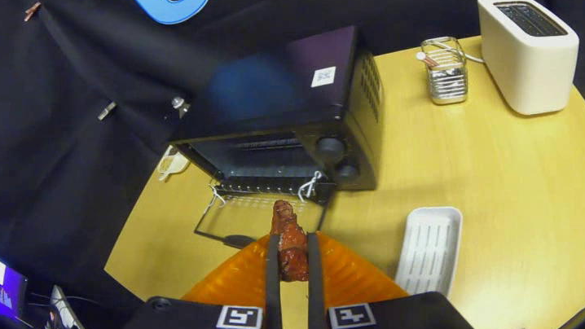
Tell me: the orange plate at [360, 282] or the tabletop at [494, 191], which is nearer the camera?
The nearer one is the orange plate.

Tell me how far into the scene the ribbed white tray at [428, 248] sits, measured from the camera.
It's about 290 mm away.

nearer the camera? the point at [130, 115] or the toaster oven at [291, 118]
It's the toaster oven at [291, 118].

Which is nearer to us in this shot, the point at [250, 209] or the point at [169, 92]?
Pretty sure it's the point at [250, 209].

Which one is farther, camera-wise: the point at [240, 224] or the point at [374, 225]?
I'd go with the point at [240, 224].

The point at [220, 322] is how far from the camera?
About 61 mm.

